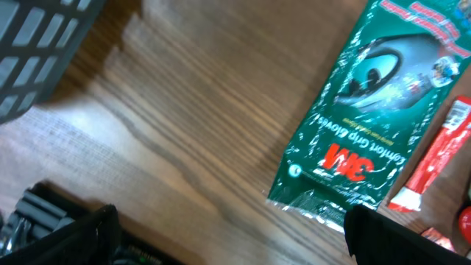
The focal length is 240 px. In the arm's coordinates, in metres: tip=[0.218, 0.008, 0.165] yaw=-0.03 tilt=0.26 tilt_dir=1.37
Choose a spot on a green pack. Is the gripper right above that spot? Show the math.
Green pack: pixel (401, 63)
Going straight down, the gripper lands at: (228, 131)
Gap right in the picture ~ 0.176 m
Gap up in the picture ~ 0.076 m
Picture right, in the arm's axes = (cos(yaw), sin(yaw)) = (cos(-0.03), sin(-0.03)) = (1.000, -0.030)
Picture up, in the arm's axes = (-sin(yaw), cos(yaw)) = (0.030, 1.000)
Move = gap right * picture right + gap up * picture up = 0.176 * (1.000, -0.030) + 0.076 * (0.030, 1.000) = (0.178, 0.071) m
Goal = tip + move = (0.218, 0.008) + (0.178, 0.071) = (0.396, 0.079) m
Distance to move = sqrt(0.178**2 + 0.071**2) = 0.192 m
Lined up (within 0.02 m)? 0.192 >= 0.02, so no
